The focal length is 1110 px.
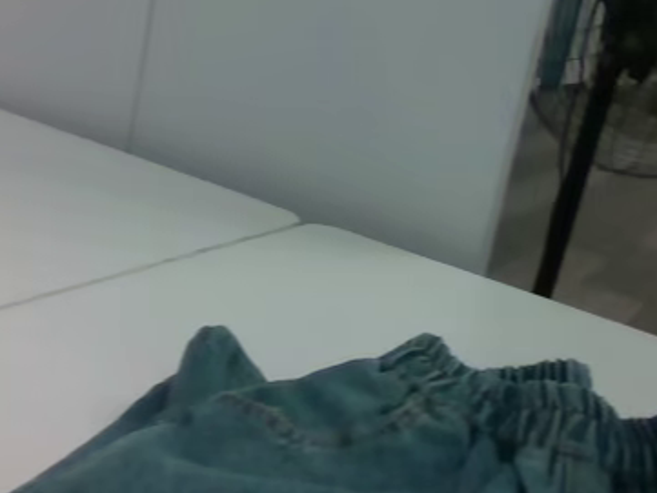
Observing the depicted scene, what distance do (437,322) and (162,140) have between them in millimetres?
432

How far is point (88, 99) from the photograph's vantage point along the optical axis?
3.734 ft

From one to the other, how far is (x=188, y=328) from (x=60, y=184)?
30.9 centimetres

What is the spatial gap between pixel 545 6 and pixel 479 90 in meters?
0.092

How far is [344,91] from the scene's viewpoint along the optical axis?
103.5 cm

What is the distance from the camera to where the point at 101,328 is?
662 millimetres

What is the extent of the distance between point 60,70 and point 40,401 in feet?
2.150

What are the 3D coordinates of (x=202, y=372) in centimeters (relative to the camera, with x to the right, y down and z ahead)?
(-6.3, 6.3, 55.6)

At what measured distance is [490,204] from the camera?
1008 mm

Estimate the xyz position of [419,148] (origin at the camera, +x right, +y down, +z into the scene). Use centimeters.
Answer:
(8.4, -9.1, 101.9)

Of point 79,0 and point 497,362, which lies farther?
point 79,0

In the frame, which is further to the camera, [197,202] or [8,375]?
[197,202]

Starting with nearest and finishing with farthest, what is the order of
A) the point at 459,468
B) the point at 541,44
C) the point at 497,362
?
the point at 459,468
the point at 497,362
the point at 541,44

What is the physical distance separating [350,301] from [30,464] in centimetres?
34.4

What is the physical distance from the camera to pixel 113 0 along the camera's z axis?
3.631 feet

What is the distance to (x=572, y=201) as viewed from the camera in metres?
1.907

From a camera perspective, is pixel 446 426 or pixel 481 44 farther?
pixel 481 44

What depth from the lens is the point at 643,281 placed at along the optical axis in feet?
12.364

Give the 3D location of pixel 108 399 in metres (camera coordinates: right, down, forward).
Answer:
(-0.113, 0.078, 0.574)

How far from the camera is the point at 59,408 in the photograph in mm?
554

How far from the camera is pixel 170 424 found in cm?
48.4

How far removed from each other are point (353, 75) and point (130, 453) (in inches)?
25.28

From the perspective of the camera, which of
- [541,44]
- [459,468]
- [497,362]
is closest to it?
[459,468]
